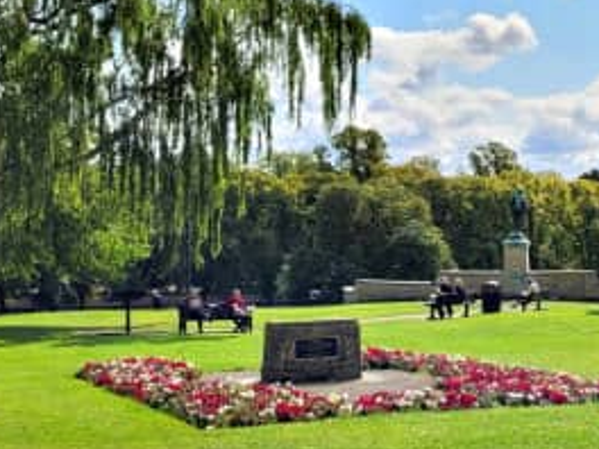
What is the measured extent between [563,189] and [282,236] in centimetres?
1894

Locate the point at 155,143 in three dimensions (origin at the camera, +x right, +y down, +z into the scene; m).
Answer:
(-3.29, -1.86, 28.53)

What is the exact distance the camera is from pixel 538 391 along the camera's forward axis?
609 inches

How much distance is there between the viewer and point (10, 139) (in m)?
26.7

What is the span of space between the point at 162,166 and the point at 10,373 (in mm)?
8950

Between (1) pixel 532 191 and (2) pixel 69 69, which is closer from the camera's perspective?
(2) pixel 69 69

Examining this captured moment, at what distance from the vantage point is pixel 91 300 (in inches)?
2492

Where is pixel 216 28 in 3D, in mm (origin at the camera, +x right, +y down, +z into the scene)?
(-1877, -4524, 28294)

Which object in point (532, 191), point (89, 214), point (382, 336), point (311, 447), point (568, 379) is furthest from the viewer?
point (532, 191)

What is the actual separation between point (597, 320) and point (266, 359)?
15.1m

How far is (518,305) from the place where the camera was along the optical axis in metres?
38.0

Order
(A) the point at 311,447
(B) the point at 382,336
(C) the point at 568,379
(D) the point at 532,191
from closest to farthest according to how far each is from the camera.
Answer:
(A) the point at 311,447
(C) the point at 568,379
(B) the point at 382,336
(D) the point at 532,191

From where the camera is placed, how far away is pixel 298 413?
14.4m

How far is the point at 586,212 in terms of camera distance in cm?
7200

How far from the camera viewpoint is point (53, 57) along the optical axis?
27509mm

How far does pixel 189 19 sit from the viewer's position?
28.3 metres

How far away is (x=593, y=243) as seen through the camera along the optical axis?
231 ft

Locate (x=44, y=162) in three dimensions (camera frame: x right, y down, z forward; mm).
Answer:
(-5446, -1343, 26849)

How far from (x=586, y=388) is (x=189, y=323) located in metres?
18.3

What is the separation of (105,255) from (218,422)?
33971 mm

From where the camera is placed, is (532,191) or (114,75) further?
(532,191)

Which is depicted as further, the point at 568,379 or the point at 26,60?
the point at 26,60

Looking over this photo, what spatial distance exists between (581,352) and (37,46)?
14.0 metres
